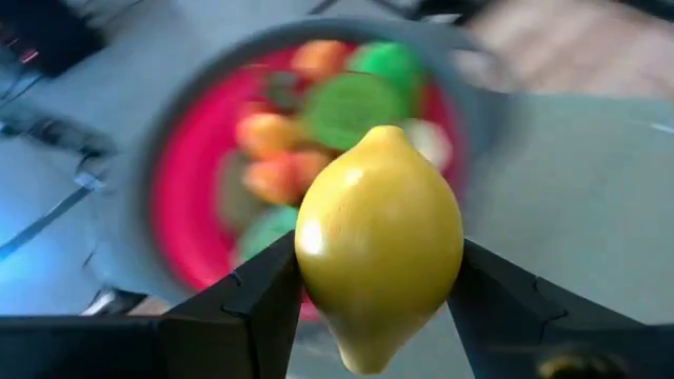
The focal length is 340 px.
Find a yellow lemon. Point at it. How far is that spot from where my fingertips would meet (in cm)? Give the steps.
Where the fingertips would meet: pixel (370, 251), depth ~ 11.0 cm
Yellow lemon: pixel (379, 242), depth ~ 7.6 cm
Forward = object depth - fingertip depth = 7.6 - 11.0 = -3.4 cm
Right of the fingertips ~ -0.1 cm
Down from the fingertips ~ -0.8 cm
Total distance = sqrt(forward**2 + right**2 + down**2) = sqrt((-3.4)**2 + (-0.1)**2 + (-0.8)**2) = 3.5 cm
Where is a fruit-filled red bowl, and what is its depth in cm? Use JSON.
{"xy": [174, 200], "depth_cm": 21.1}
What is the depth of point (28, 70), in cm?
212.5
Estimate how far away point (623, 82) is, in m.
0.41
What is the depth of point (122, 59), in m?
2.15
